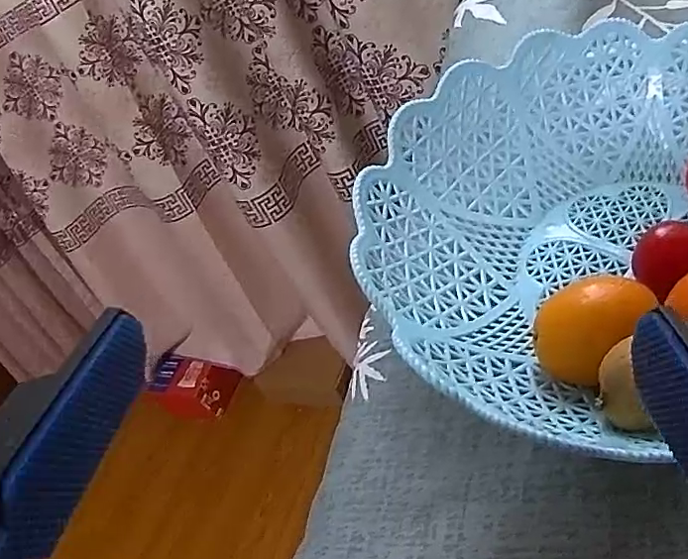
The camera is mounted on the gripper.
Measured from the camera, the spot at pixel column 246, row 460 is 119.8 cm away.
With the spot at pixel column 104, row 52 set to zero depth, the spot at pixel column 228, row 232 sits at 22.6 cm.
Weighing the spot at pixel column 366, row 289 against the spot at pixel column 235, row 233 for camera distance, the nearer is the spot at pixel column 366, row 289.
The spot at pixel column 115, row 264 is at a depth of 118.2 cm.
